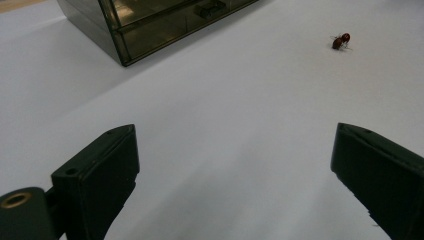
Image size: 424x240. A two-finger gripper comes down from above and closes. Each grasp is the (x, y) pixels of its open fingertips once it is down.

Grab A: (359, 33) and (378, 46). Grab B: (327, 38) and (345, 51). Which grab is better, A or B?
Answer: B

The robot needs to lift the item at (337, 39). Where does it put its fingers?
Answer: [[327, 37], [352, 50]]

